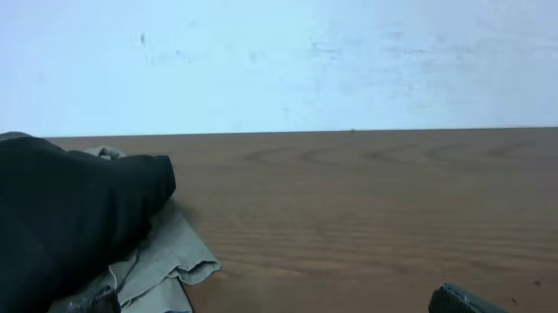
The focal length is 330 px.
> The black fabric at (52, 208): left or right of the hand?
Left
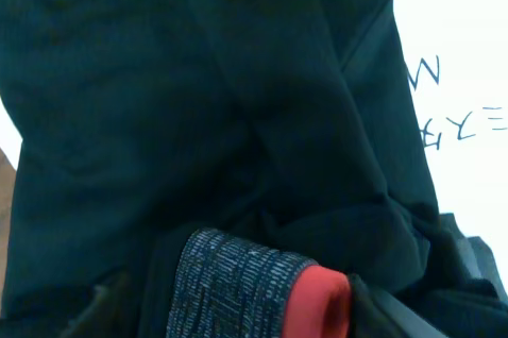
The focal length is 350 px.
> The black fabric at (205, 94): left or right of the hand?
Left
